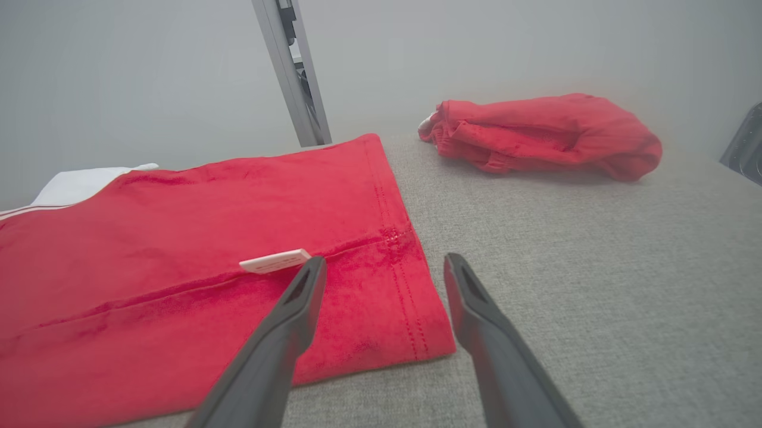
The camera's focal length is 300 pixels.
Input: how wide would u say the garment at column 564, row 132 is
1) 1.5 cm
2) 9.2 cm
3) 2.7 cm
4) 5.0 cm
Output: 4
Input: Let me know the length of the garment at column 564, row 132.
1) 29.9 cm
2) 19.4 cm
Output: 2
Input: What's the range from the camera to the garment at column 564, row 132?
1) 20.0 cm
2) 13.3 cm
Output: 1
